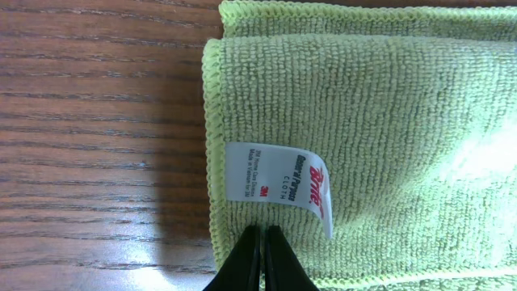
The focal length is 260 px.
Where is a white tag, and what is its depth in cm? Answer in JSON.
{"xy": [277, 174], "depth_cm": 8.3}
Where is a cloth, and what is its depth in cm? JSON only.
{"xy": [376, 87], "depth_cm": 7.7}
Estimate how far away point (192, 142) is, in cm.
9.2
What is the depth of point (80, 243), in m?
0.09
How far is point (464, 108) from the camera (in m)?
0.08
